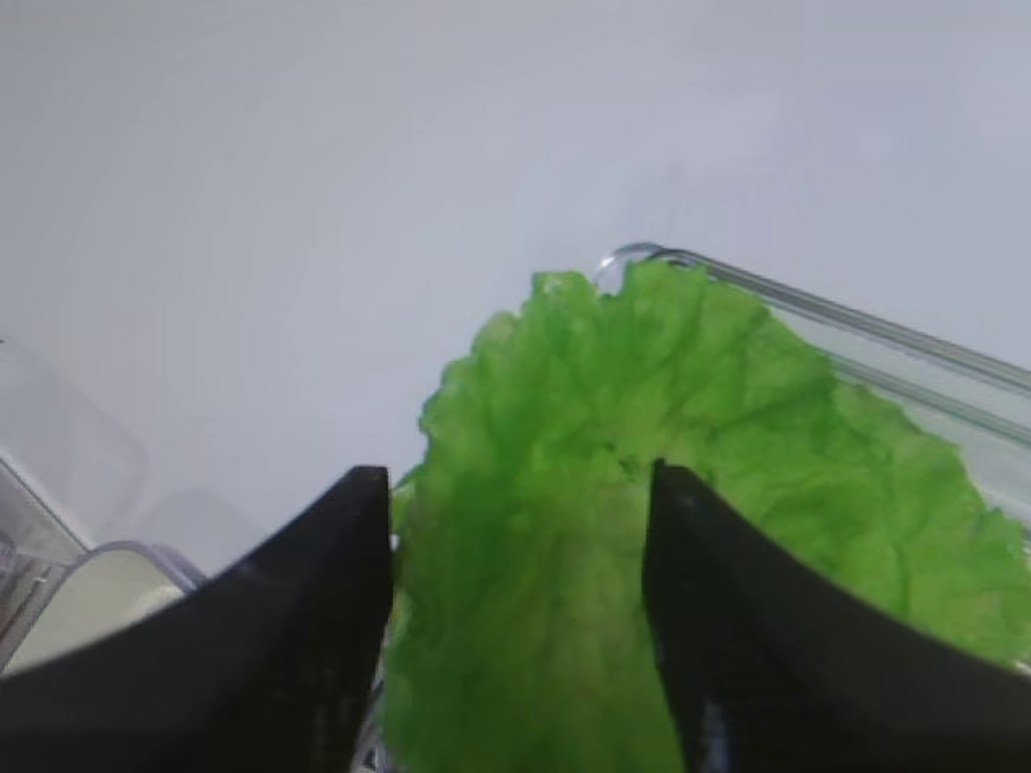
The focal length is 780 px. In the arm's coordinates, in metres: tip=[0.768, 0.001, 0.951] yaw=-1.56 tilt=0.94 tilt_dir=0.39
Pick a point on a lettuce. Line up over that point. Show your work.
Lettuce: at (521, 669)
Going straight down, the gripper lands at: (606, 571)
Gap right in the picture ≈ -0.015 m
Gap up in the picture ≈ -0.018 m
Picture right, in the arm's axes = (cos(yaw), sin(yaw)) = (cos(-1.56), sin(-1.56)) = (0.011, -1.000)
Picture up, in the arm's axes = (-sin(yaw), cos(yaw)) = (1.000, 0.011)
Move = gap right · picture right + gap up · picture up = -0.015 · (0.011, -1.000) + (-0.018) · (1.000, 0.011) = (-0.018, 0.015) m
Goal = tip + move = (0.768, 0.001) + (-0.018, 0.015) = (0.750, 0.016) m
Length of the move = √((-0.018)² + 0.015²) = 0.023 m
Lined up before the move (within 0.02 m)? 0.023 ≥ 0.02, so no
